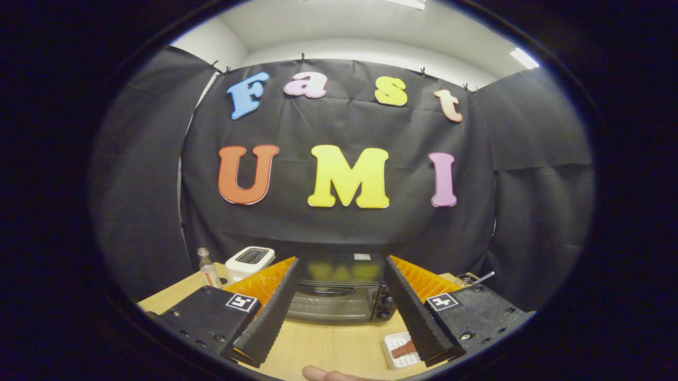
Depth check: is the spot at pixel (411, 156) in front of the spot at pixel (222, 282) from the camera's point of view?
no
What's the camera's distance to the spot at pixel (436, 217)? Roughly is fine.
816 millimeters
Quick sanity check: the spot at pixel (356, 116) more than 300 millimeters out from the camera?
yes
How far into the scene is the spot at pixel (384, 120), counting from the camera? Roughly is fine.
836 millimeters
